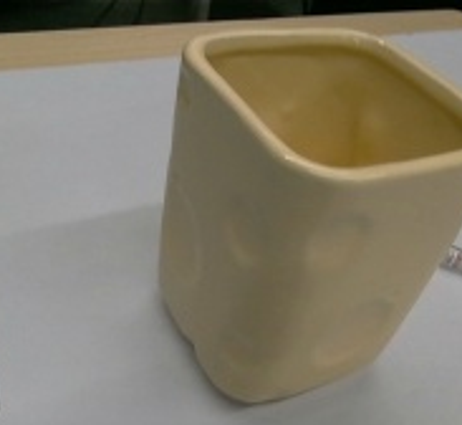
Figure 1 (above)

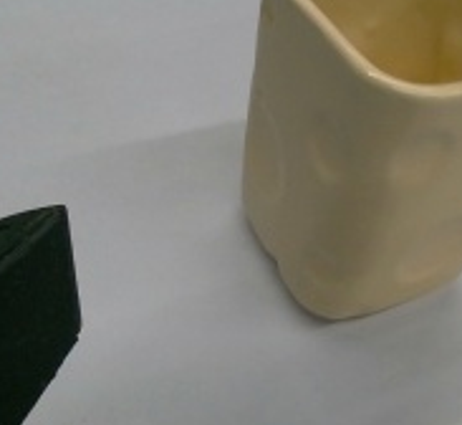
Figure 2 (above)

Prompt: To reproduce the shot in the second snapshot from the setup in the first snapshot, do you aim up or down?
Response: down

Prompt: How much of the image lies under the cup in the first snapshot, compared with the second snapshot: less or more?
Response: less

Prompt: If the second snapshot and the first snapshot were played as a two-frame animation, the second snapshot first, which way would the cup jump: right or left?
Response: left

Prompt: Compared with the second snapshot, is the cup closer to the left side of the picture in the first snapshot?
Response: yes

